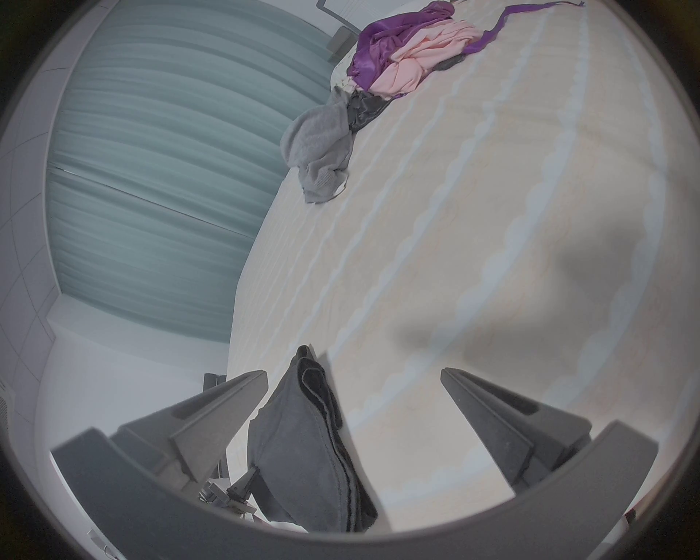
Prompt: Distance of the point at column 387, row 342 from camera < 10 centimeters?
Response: No.

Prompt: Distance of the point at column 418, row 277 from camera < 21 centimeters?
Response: Yes.

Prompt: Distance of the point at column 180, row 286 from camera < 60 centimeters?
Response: No.

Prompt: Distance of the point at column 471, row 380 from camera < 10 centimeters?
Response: Yes.

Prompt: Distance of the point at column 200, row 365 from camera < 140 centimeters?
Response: No.

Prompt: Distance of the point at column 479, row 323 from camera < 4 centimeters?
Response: No.

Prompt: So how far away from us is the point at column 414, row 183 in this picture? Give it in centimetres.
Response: Close to 17.6 centimeters.

